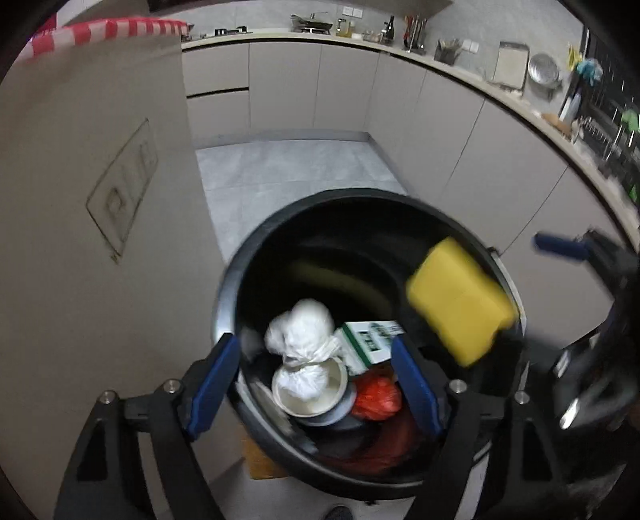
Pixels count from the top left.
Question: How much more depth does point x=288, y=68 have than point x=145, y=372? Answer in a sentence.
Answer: It's 88.8 cm farther away.

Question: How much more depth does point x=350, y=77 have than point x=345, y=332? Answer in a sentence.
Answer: It's 95.5 cm farther away.

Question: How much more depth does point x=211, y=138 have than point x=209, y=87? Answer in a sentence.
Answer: It's 32.2 cm farther away.

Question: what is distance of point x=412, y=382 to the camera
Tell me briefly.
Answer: Around 8.1 cm.

